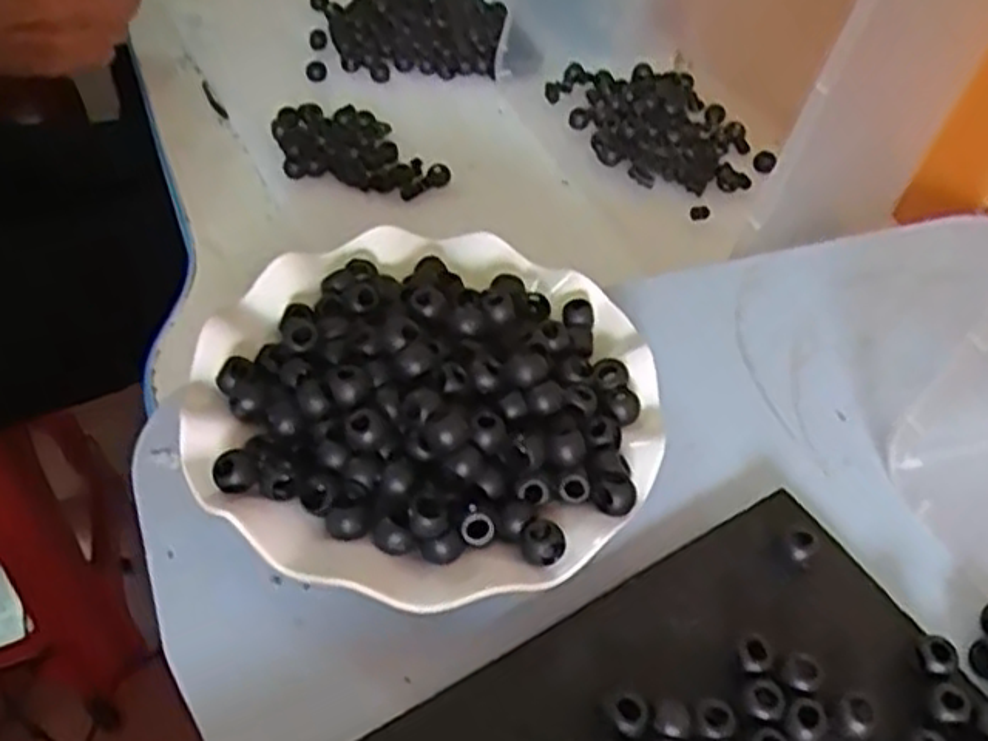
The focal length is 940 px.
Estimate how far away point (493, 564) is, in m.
0.357
